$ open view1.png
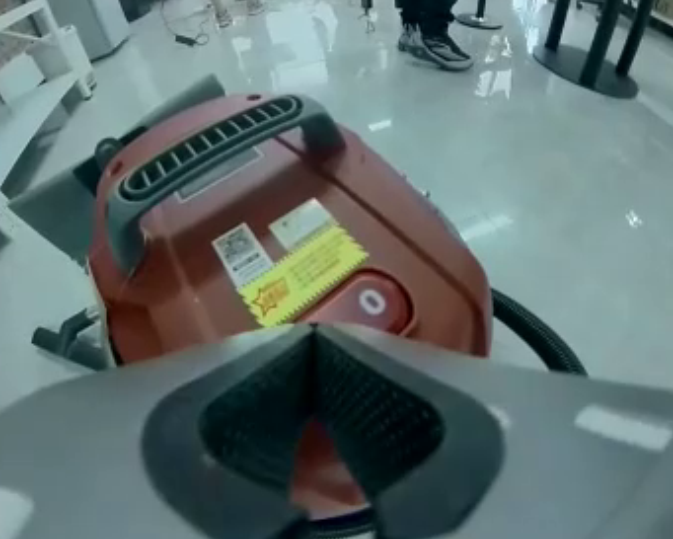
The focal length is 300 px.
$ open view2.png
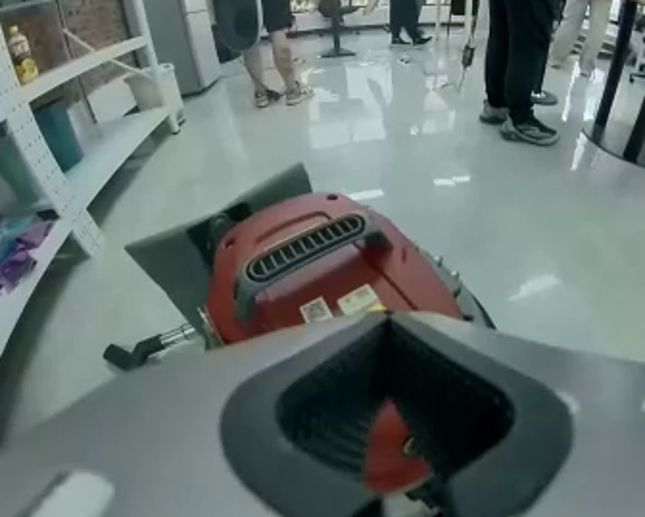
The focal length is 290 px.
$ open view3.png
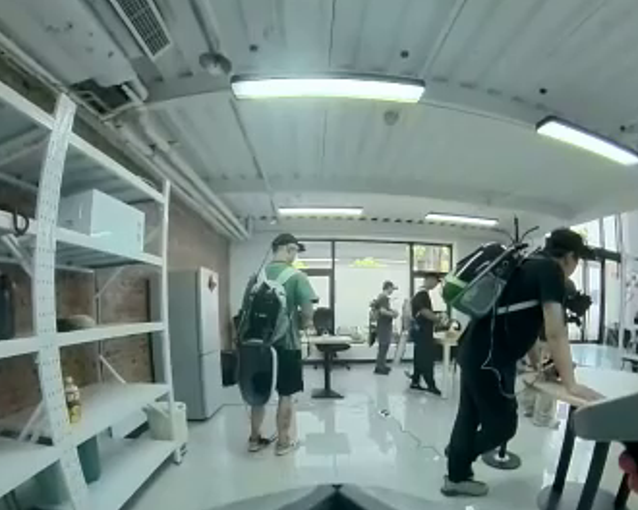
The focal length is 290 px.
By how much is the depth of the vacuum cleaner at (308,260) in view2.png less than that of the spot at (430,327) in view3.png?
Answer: 3122 millimetres
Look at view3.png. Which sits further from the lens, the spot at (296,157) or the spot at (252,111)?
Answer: the spot at (296,157)
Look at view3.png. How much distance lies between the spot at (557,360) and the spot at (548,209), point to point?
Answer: 4189 millimetres
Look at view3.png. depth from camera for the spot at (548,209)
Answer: 4021 millimetres
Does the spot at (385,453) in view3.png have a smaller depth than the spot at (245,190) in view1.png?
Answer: no
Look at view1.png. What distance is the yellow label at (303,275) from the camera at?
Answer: 141 millimetres
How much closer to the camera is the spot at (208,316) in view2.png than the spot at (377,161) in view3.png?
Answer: 3366 millimetres
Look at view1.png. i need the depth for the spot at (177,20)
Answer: 1812 millimetres
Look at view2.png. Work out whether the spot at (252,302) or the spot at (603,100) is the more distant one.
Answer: the spot at (603,100)
